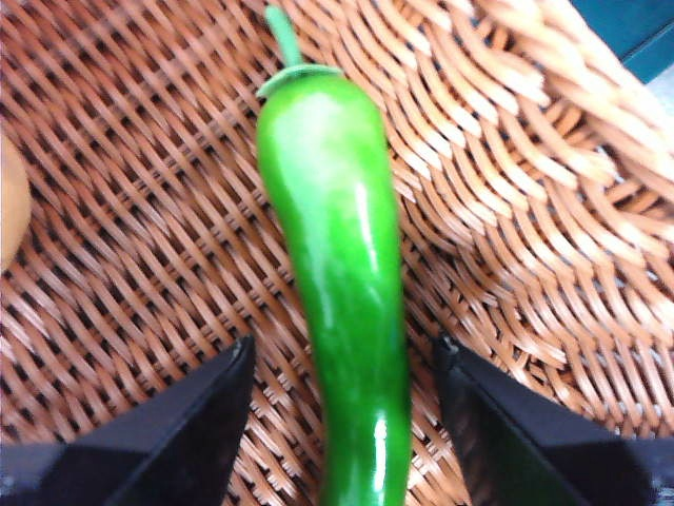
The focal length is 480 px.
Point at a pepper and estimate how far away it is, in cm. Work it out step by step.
Pixel: (337, 284)
Opposite edges: (291, 263), (399, 245)
Size in the image = sqrt((399 - 291)^2 + (263 - 245)^2) = 109 px
Real size ≈ 2.8 cm
Distance from the camera = focal length * real size / size in the image = 480 * 2.8 / 109 = 12.3 cm
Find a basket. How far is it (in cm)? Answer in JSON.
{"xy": [158, 210], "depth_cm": 14.1}
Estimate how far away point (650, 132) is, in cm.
9.3
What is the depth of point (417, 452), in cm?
14.1
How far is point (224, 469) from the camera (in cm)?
10.8
